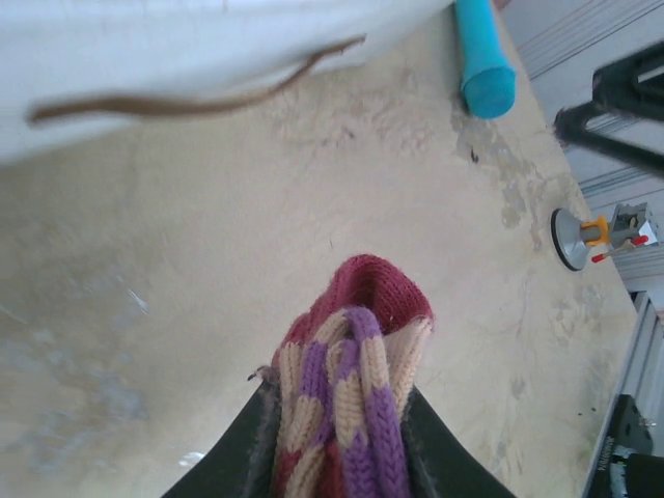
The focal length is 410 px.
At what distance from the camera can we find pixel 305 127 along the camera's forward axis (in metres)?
0.269

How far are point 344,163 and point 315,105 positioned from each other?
45mm

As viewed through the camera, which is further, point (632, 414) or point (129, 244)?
point (632, 414)

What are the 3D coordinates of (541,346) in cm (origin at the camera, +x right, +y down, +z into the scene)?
(20.2, 9.5, 38.1)

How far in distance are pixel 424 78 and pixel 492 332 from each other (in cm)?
23.5

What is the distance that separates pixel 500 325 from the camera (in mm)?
349

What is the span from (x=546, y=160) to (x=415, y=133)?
24.3 centimetres

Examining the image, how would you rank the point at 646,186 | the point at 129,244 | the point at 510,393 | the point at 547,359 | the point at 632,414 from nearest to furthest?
the point at 129,244 → the point at 510,393 → the point at 547,359 → the point at 632,414 → the point at 646,186

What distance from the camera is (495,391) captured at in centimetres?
32.3

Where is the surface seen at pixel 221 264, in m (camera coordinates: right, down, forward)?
(-0.055, 0.009, 0.211)

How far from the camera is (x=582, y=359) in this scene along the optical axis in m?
0.425

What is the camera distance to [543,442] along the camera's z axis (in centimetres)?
34.5

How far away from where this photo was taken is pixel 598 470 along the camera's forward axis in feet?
1.265

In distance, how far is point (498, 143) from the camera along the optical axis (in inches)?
16.78

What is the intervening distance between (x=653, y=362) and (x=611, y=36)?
42.5 centimetres

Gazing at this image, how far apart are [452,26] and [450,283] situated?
28.9 centimetres

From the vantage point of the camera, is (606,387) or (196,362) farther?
(606,387)

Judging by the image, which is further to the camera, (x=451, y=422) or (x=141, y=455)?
(x=451, y=422)

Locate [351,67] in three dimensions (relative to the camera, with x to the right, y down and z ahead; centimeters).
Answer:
(1.8, -13.8, 31.2)

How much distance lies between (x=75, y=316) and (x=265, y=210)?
0.109 metres

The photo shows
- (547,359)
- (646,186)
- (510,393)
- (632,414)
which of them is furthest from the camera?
(646,186)

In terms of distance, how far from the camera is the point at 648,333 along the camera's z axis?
1.826 feet

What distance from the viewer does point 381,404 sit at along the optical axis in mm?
66
